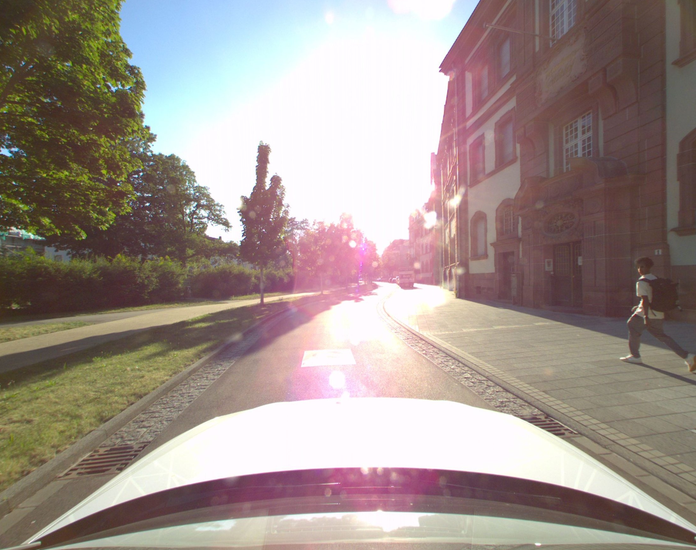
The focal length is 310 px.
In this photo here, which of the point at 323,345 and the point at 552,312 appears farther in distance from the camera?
the point at 552,312

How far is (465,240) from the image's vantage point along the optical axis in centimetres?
1881

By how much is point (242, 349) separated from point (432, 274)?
5678cm

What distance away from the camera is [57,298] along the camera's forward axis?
13.5 metres

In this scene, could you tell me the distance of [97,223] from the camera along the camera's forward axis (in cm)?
936

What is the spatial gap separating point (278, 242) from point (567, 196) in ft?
43.5

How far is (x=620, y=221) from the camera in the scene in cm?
898

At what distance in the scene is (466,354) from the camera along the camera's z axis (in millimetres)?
5964

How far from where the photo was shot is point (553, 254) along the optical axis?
11758 mm

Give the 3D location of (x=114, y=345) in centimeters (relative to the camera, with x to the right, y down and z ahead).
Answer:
(-515, 154, 693)

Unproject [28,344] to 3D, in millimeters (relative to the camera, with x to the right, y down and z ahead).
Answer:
(-7129, 1551, 7069)

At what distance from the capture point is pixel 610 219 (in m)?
9.11

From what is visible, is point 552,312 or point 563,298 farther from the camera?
point 563,298

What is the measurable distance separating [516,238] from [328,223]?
54.5 feet

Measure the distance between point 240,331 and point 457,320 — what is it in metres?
6.84

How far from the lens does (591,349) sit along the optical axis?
5.67 meters

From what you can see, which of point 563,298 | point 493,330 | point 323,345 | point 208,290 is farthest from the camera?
point 208,290

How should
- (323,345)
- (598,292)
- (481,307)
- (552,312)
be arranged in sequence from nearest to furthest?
(323,345) < (598,292) < (552,312) < (481,307)

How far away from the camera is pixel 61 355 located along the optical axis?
19.6 feet

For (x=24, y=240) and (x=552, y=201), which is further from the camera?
(x=24, y=240)

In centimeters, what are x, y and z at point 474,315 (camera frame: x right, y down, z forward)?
(450, 144, 1069)

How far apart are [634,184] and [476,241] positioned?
9.37 meters

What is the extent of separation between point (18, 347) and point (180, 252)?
5262 cm
